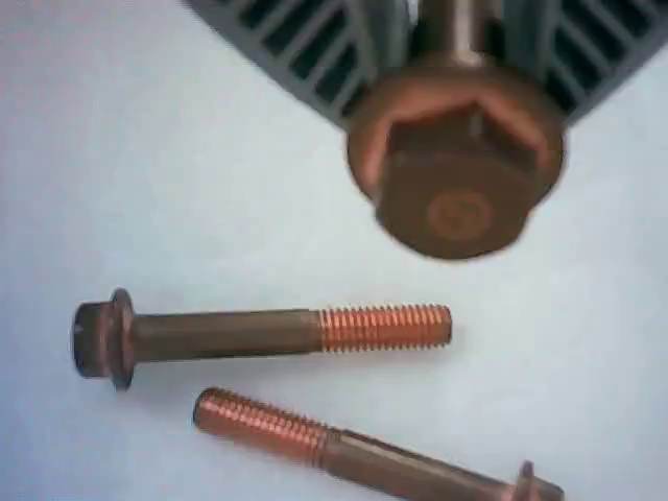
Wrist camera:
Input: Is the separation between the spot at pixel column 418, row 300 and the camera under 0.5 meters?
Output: yes
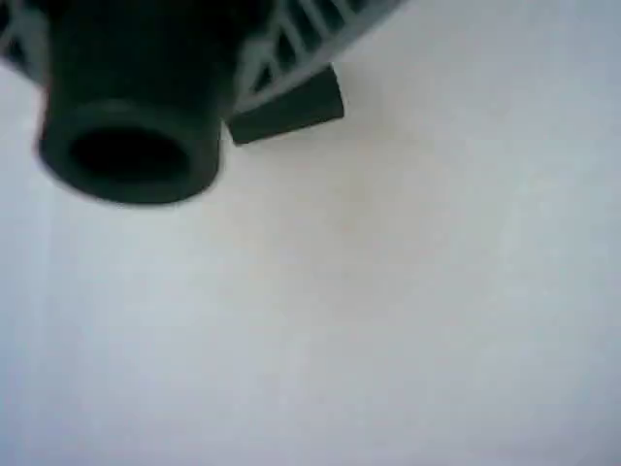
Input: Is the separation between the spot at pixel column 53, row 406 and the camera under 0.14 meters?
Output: no
